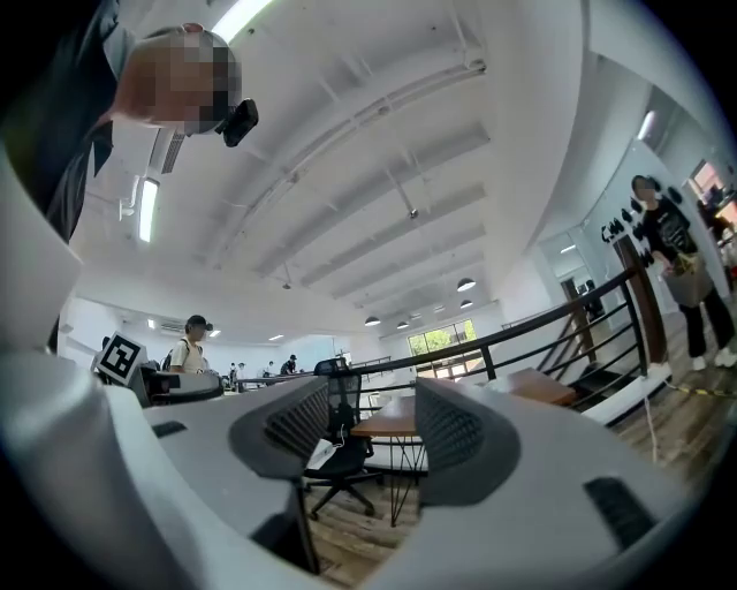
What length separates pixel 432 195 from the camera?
3.247 metres

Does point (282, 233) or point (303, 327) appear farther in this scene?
point (303, 327)

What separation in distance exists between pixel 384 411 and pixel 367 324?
16.074 ft

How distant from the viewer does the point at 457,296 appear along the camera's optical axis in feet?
20.770

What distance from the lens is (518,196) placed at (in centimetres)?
206.3

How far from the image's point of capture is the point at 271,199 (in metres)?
2.301

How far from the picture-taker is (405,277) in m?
6.144

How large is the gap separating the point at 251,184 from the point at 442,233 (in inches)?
175.60

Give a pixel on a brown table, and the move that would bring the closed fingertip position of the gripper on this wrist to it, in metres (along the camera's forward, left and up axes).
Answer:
[387,421], offset (0.697, -0.118, -0.649)

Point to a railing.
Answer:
[540, 327]

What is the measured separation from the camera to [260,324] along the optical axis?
4.767 m

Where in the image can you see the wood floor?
(351,538)

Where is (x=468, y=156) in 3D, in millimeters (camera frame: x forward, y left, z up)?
(2158, -1642, 2186)

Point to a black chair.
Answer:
(344,459)

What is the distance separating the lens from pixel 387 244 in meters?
4.432

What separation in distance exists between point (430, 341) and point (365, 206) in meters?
5.497

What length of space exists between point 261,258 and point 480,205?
18.143ft

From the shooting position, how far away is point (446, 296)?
21.440ft

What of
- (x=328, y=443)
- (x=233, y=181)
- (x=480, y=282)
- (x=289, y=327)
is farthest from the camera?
(x=480, y=282)

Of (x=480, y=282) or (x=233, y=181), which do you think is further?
(x=480, y=282)

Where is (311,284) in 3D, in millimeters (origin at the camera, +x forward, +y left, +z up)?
(5418, 1777, 219)
